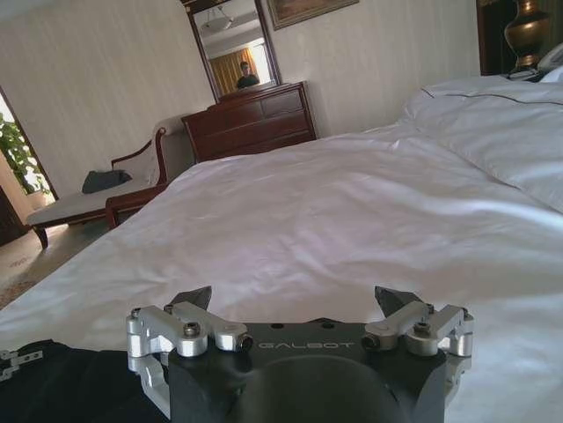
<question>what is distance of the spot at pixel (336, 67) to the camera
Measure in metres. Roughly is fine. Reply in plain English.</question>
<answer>The camera is separated from the spot at pixel (336, 67) by 3.26m.</answer>
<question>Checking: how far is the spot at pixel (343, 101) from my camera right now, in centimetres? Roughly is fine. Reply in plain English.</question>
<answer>The spot at pixel (343, 101) has a depth from the camera of 336cm.</answer>
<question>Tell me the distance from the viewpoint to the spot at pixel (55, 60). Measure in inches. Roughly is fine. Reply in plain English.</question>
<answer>Relative to the camera, the spot at pixel (55, 60) sits at a depth of 142in.</answer>
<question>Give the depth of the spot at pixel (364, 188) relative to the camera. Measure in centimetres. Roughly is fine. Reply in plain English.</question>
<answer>Seen from the camera, the spot at pixel (364, 188) lies at a depth of 80cm.</answer>
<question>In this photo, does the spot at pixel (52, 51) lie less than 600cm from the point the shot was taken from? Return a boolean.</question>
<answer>True</answer>
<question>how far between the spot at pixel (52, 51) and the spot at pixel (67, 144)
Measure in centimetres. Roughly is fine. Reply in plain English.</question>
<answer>As the crow flies, the spot at pixel (52, 51) to the spot at pixel (67, 144) is 98cm.</answer>
